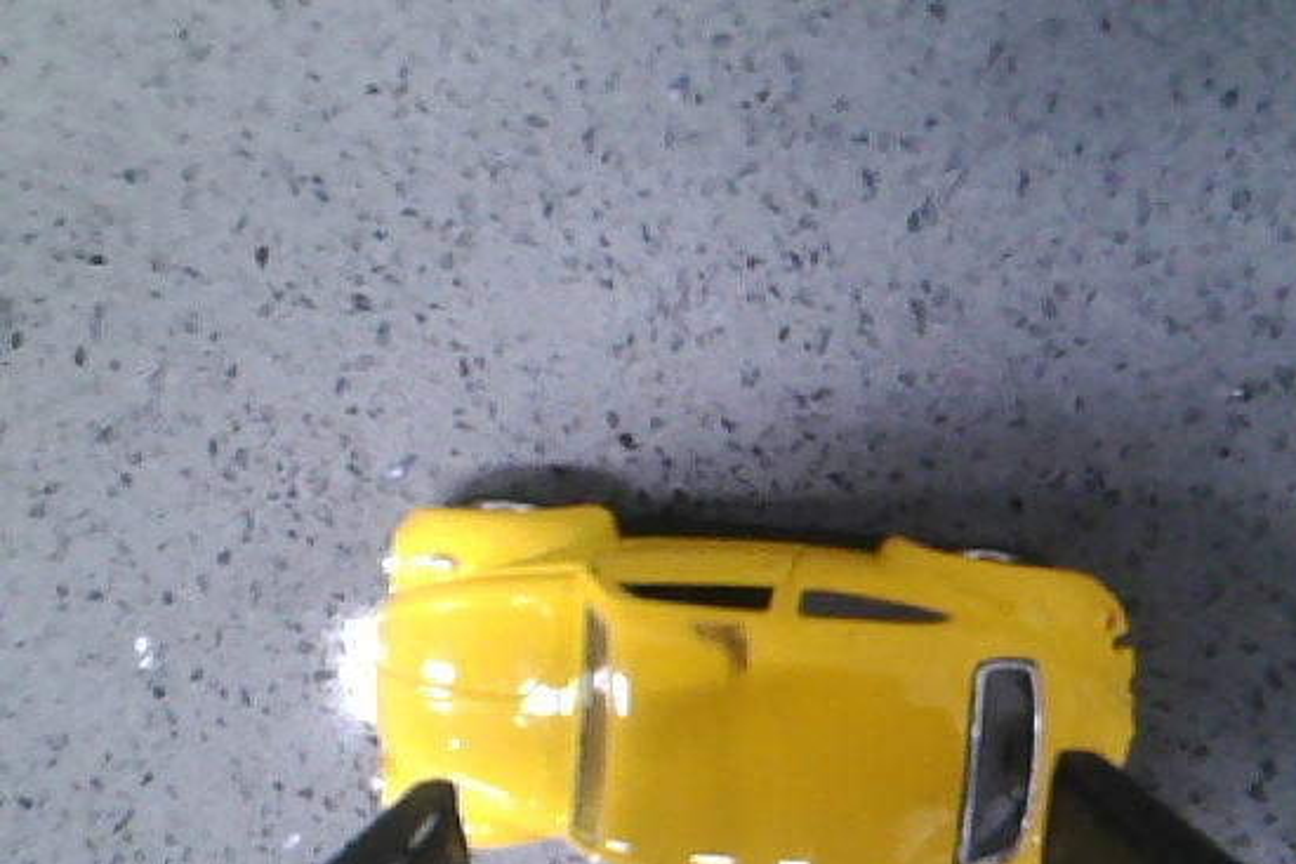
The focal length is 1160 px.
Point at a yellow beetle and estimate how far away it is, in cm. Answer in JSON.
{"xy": [724, 712], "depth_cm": 13.7}
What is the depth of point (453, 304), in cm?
17.3
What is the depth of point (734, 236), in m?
0.17
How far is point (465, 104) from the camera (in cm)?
16.9
